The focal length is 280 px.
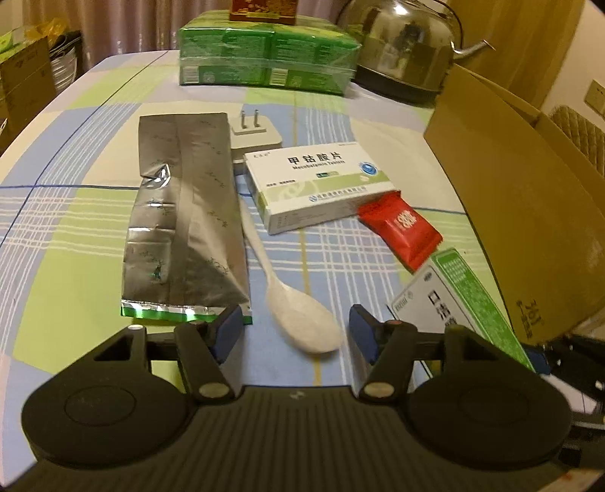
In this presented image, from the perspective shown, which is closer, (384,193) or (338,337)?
(338,337)

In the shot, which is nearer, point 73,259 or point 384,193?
point 73,259

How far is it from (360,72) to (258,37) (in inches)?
8.34

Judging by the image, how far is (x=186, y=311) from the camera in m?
0.156

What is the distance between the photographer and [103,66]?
14.99 inches

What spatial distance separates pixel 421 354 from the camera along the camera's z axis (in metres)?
0.091

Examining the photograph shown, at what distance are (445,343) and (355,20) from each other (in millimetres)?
564

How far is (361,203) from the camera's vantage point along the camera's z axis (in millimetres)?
236

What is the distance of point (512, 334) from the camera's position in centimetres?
12.6

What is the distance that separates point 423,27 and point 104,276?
0.582 metres

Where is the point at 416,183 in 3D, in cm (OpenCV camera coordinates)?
(13.1, -7.1, 29.8)

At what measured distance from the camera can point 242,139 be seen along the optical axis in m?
0.239

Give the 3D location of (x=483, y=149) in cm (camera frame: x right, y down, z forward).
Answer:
(19.8, -10.5, 24.8)

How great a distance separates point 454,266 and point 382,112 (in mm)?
338

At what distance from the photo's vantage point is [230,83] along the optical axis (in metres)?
0.363

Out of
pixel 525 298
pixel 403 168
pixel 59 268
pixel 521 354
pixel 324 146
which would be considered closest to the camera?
pixel 521 354

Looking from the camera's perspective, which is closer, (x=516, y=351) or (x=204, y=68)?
(x=516, y=351)

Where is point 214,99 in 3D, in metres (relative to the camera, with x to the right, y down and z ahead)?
(-0.115, -0.197, 0.333)

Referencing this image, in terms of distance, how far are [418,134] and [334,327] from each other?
34.2cm

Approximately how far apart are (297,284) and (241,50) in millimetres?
338

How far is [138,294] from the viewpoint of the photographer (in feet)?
0.476

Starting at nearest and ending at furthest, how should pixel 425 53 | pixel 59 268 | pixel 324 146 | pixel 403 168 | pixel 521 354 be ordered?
pixel 521 354 → pixel 59 268 → pixel 324 146 → pixel 403 168 → pixel 425 53

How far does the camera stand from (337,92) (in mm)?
396
